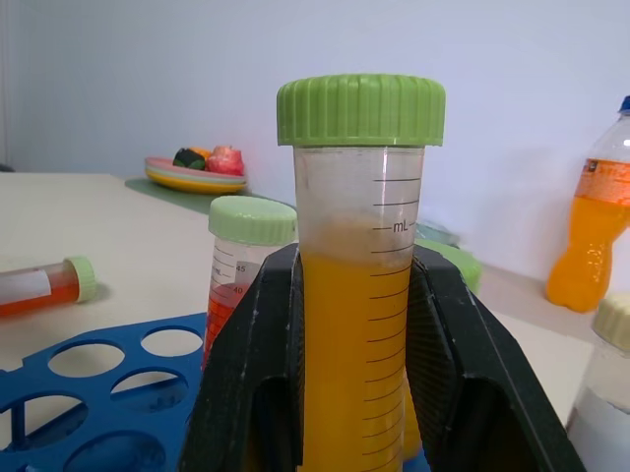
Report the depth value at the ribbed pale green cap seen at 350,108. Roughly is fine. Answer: 7cm
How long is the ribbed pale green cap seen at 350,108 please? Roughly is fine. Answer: 3cm
